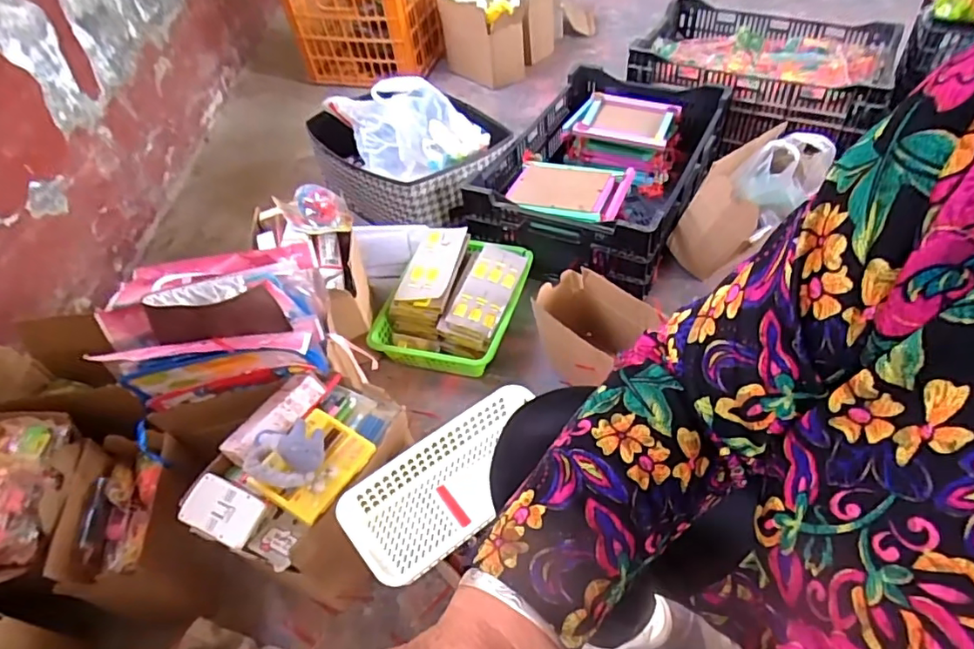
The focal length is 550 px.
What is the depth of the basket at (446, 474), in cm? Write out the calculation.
Edge pixels: (340, 528), (534, 396)
Actual size: about 27.7 cm
Apparent size = sqrt((534 - 340)^2 + (528 - 396)^2) = 235 px
Distance = focal length * actual size / apparent size = 550 * 27.7 / 235 = 64.8 cm
